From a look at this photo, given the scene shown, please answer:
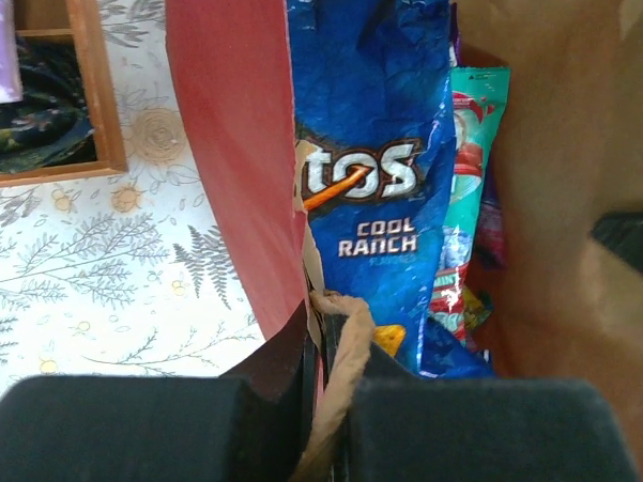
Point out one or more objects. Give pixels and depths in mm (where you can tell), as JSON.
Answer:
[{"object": "cord handle", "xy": [349, 339]}, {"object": "teal-green packet", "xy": [474, 146], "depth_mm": 250}]

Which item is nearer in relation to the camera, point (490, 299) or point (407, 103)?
point (407, 103)

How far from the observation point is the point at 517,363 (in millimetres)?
264

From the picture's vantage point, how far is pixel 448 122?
20.9 cm

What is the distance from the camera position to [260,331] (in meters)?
0.36

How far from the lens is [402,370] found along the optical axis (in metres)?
0.08

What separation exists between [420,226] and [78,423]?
185mm

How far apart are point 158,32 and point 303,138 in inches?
7.43

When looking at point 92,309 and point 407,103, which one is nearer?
point 407,103

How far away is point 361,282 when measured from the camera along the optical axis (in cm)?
19.9

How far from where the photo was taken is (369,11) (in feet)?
0.66

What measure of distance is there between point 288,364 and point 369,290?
120 millimetres

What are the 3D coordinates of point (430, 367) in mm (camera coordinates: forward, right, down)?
(205, 55, 63)

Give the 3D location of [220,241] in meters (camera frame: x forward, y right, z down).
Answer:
(0.346, -0.083, 0.000)

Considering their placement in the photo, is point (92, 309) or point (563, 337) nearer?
point (563, 337)

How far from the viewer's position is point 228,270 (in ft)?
1.14

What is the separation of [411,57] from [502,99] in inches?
3.08

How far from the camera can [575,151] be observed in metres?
0.20
